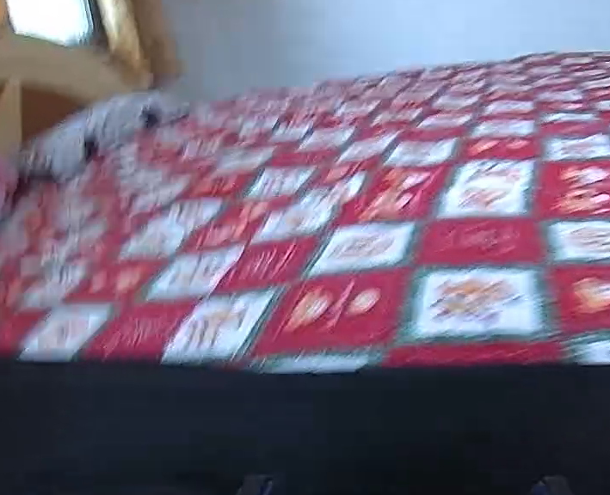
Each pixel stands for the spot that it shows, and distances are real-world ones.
distance the spot at pixel (311, 262) to the spot at pixel (334, 311) = 97 mm
range the pants at pixel (379, 435) to the spot at pixel (261, 76) = 2454 mm
the pants at pixel (379, 435) camera depth = 219 mm
sensor-to-spot at pixel (311, 262) distance = 434 mm
extra depth of the spot at pixel (261, 76) over the spot at pixel (334, 311) = 2139 mm
the spot at pixel (465, 45) depth = 2150 mm
est. distance the spot at pixel (197, 409) to the spot at pixel (328, 126) = 716 mm
